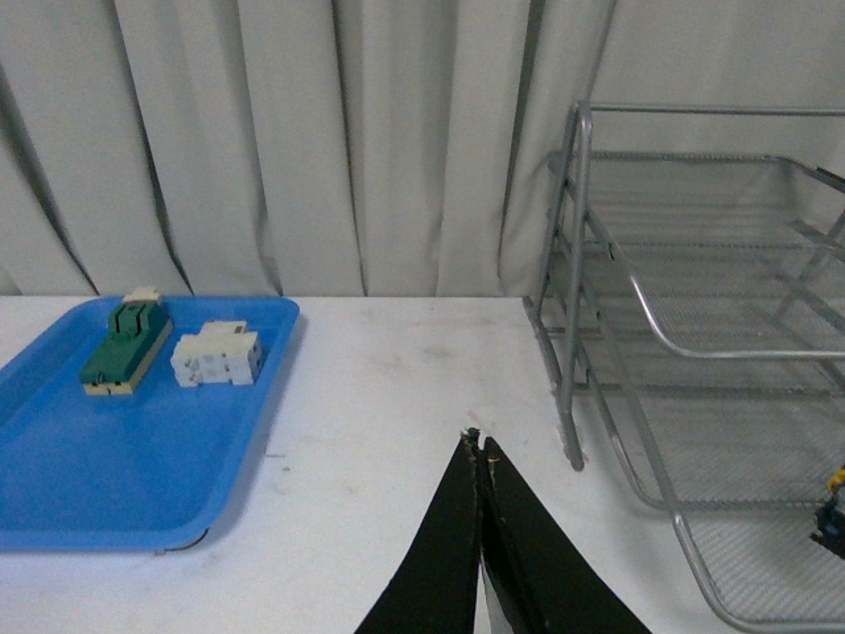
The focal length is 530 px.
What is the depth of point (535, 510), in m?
0.077
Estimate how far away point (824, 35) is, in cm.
49.5
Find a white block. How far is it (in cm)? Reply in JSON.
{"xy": [214, 358], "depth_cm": 51.2}
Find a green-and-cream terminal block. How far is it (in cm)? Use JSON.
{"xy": [126, 346], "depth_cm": 53.2}
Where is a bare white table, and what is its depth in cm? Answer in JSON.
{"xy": [384, 398], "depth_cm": 52.1}
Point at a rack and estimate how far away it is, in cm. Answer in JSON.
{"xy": [574, 264], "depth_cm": 44.9}
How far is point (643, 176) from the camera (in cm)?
57.0
